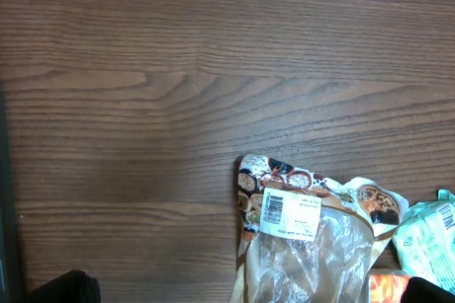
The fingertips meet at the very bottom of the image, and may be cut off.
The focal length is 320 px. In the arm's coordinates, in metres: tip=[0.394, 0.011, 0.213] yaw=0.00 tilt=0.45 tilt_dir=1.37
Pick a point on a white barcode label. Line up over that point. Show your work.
White barcode label: pixel (291, 209)
Spot straight below the gripper: (225, 208)
Offset right in the picture ~ 0.054 m
Offset up in the picture ~ 0.005 m
Picture right, in the arm's axes = (cos(yaw), sin(yaw)) = (cos(0.00), sin(0.00)) = (1.000, 0.000)
Picture up, in the arm's axes = (-sin(yaw), cos(yaw)) = (0.000, 1.000)
Move = offset right * picture right + offset up * picture up = 0.054 * (1.000, 0.000) + 0.005 * (0.000, 1.000) = (0.054, 0.005) m
New position = tip + move = (0.394, 0.011) + (0.054, 0.005) = (0.448, 0.016) m
Distance to move = sqrt(0.054**2 + 0.005**2) = 0.054 m
Already lined up (within 0.02 m)? 0.054 >= 0.02, so no
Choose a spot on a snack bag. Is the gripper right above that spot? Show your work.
Snack bag: pixel (440, 254)
Spot straight below the gripper: (225, 208)
Offset right in the picture ~ 0.211 m
Offset up in the picture ~ -0.042 m
Picture right, in the arm's axes = (cos(yaw), sin(yaw)) = (cos(0.00), sin(0.00)) = (1.000, 0.000)
Picture up, in the arm's axes = (-sin(yaw), cos(yaw)) = (0.000, 1.000)
Move = offset right * picture right + offset up * picture up = 0.211 * (1.000, 0.000) + (-0.042) * (0.000, 1.000) = (0.211, -0.042) m
New position = tip + move = (0.394, 0.011) + (0.211, -0.042) = (0.605, -0.031) m
Distance to move = sqrt(0.211**2 + (-0.042)**2) = 0.215 m
Lined up (within 0.02 m)? 0.215 >= 0.02, so no
